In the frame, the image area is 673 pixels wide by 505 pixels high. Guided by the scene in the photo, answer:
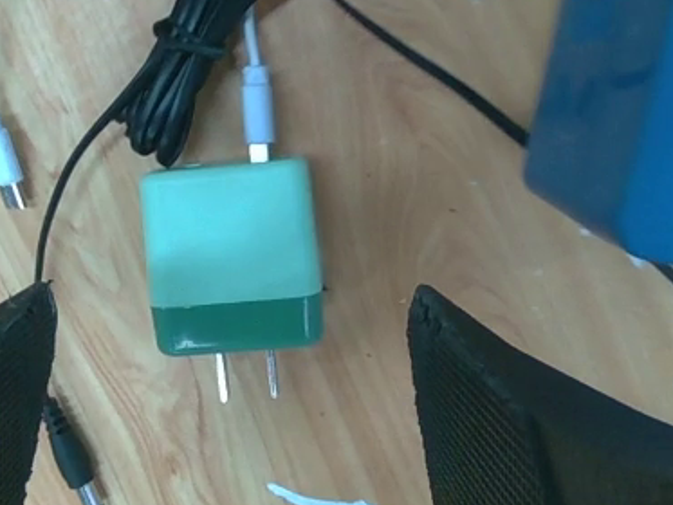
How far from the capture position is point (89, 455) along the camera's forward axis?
0.720 ft

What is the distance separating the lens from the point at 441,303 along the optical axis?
0.14 m

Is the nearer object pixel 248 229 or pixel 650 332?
pixel 248 229

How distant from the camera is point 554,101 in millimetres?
159

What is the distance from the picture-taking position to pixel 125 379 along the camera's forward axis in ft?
0.70

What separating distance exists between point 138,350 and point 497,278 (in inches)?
3.89

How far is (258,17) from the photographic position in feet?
0.63

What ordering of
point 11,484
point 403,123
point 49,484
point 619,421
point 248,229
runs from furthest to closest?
1. point 49,484
2. point 403,123
3. point 248,229
4. point 11,484
5. point 619,421

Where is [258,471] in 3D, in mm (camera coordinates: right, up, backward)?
(-22, -61, -221)

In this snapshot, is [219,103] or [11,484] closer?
[11,484]

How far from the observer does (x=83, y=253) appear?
0.21 meters

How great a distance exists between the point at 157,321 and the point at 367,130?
72 mm

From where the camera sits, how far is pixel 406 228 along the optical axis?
0.21m

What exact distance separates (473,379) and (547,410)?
14 mm

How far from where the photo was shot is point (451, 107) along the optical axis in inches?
7.85

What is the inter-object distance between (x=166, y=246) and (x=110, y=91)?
4.8 centimetres

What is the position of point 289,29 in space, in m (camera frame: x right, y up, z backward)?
(-0.012, 0.057, -0.194)

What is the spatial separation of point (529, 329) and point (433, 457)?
3.72 inches

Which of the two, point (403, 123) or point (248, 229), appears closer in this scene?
point (248, 229)

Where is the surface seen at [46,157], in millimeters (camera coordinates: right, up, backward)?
(-78, 25, -201)

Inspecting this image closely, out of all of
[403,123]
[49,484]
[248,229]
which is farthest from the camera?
[49,484]

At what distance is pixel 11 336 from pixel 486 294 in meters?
0.13

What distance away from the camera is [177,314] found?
183mm
